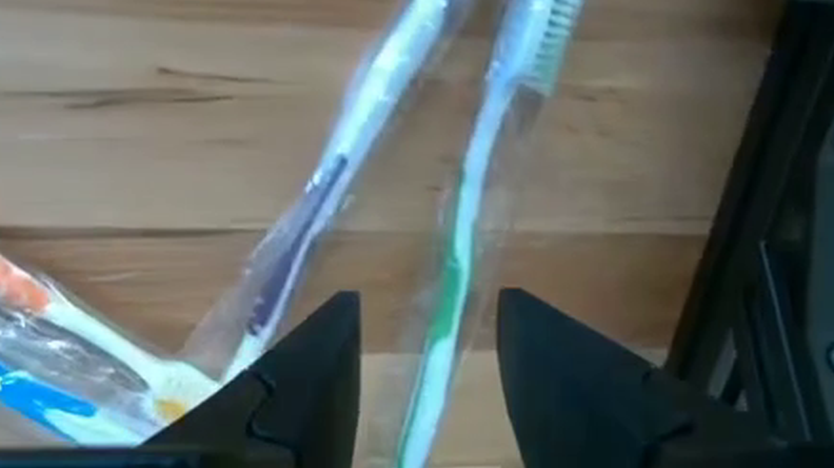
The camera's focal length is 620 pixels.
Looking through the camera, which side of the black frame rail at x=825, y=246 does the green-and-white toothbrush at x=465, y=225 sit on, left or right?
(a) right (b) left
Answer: b
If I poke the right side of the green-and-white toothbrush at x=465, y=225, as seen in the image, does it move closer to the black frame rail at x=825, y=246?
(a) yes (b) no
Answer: b
